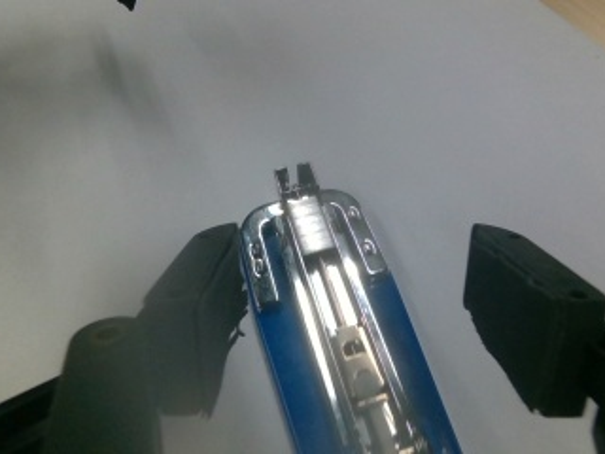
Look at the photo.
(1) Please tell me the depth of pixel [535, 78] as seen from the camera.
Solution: 24.5 cm
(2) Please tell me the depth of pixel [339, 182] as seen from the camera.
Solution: 20.8 cm
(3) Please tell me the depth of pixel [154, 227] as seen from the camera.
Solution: 19.8 cm
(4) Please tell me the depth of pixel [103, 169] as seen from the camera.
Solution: 22.1 cm
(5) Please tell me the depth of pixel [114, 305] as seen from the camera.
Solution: 17.6 cm
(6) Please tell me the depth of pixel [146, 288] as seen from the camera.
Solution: 18.0 cm
